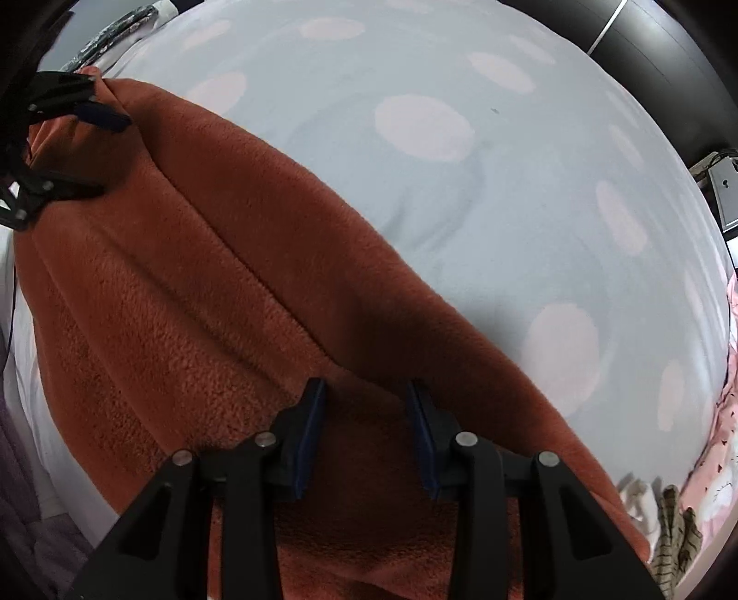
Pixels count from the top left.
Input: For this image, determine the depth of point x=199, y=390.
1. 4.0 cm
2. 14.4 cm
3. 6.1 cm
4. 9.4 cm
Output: 4
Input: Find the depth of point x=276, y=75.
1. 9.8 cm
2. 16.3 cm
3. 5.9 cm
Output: 2
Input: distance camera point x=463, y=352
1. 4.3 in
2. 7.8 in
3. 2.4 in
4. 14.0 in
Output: 1
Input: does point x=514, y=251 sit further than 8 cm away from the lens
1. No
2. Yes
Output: 2
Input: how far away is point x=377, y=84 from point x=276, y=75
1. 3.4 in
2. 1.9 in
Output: 1
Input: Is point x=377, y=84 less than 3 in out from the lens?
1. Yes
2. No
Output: 2
